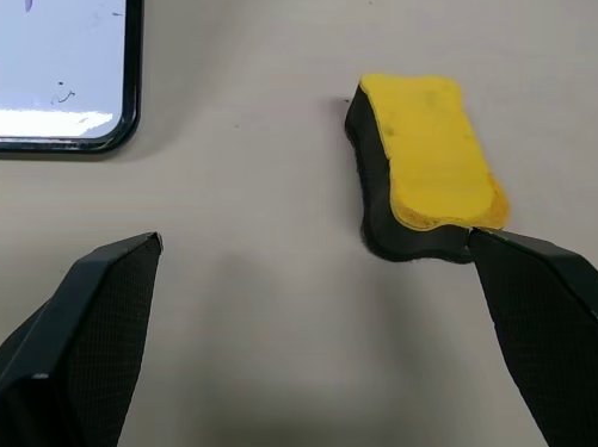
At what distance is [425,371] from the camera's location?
0.422 ft

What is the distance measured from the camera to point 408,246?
0.139 m

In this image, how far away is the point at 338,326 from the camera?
0.440 ft

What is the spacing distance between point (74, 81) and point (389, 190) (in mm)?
102

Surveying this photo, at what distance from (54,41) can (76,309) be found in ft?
0.371

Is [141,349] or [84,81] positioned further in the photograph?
[84,81]

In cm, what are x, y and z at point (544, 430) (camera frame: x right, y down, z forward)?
(4.0, 3.4, 8.1)

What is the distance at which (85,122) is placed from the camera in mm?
141

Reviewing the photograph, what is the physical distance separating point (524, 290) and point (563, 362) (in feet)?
0.046

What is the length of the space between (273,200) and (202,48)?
7.2cm

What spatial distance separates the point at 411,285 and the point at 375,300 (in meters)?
0.013

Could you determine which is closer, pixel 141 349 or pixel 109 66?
pixel 141 349

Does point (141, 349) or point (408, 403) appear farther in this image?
point (408, 403)

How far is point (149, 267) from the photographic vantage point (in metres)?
0.094

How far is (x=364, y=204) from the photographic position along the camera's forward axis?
0.157 meters

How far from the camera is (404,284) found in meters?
0.146

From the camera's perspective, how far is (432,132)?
0.490 feet

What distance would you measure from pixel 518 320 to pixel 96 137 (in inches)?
4.87

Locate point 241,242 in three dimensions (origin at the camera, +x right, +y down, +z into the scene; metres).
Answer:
(-0.017, 0.006, 0.142)

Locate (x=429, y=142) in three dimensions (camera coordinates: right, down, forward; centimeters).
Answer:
(4.0, -2.5, 14.7)

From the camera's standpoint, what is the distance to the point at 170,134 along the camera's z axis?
0.158m
